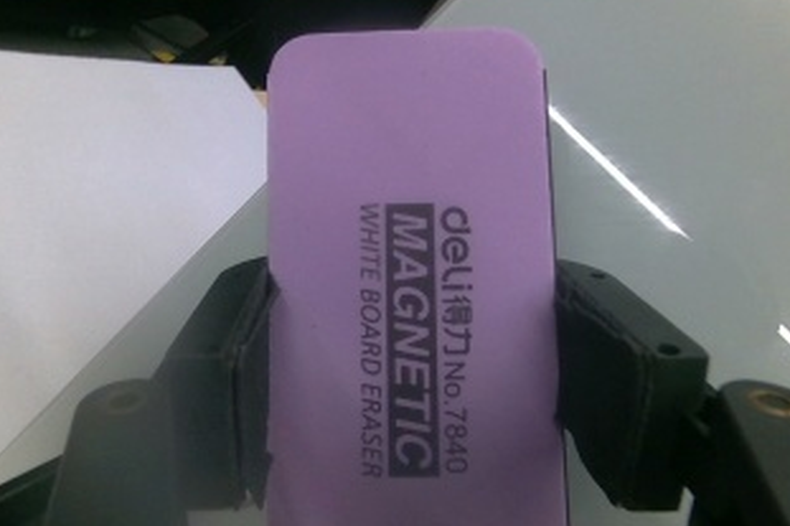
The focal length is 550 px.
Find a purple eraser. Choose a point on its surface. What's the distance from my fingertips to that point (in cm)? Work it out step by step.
Where the fingertips would meet: at (403, 309), depth ≈ 11.2 cm
Purple eraser: at (415, 486), depth ≈ 7.9 cm
Ahead = object depth − fingertip depth = 7.9 − 11.2 = -3.3 cm
Right of the fingertips ≈ -0.1 cm
Down from the fingertips ≈ 2.3 cm
Distance = √(ahead² + right² + down²) = √((-3.3)² + (-0.1)² + 2.3²) = 4.0 cm
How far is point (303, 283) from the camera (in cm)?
8.4
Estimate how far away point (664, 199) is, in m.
0.125
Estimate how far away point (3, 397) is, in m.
0.243
